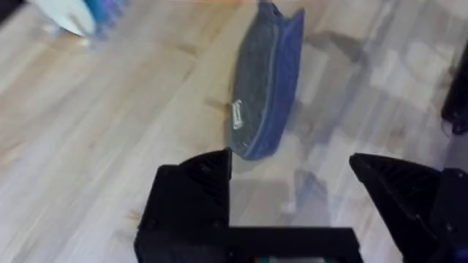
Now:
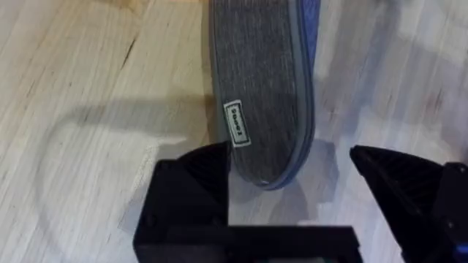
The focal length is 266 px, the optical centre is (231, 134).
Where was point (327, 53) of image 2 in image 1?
[312, 90]
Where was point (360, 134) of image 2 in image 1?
[332, 147]
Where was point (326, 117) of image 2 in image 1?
[306, 130]
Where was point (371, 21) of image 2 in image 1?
[348, 74]
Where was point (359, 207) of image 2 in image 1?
[325, 197]
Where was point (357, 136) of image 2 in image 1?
[328, 147]
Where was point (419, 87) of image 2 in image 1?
[384, 121]
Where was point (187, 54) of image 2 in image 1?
[220, 81]
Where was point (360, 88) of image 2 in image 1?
[334, 115]
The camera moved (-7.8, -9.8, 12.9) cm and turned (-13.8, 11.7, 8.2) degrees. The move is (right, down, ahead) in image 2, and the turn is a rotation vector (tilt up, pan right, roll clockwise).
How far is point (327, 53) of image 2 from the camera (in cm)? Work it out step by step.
Same point in image 1: (312, 90)
Lens distortion: small
With the camera's turn undone = (312, 90) rotated by (13.8, -11.7, -8.2) degrees = (247, 15)
Parallax in x = 247 - 327 = -80 px
Pixels from centre = 247 - 231 = 16 px
Depth = (focal length × move right - pixels from centre × move ahead) / parallax = (266 × (-7.8) - 16 × 12.9) / (-80) = (-2074.8 - 206.4) / (-80) = -2281.2 / (-80) = 28.5 cm
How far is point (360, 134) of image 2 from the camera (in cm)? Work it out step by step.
Same point in image 1: (332, 147)
Lens distortion: small
With the camera's turn undone = (332, 147) rotated by (13.8, -11.7, -8.2) degrees = (271, 73)
Parallax in x = 271 - 360 = -89 px
Pixels from centre = 271 - 231 = 40 px
Depth = (focal length × move right - pixels from centre × move ahead) / parallax = (266 × (-7.8) - 40 × 12.9) / (-89) = (-2074.8 - 516) / (-89) = -2590.8 / (-89) = 29.1 cm
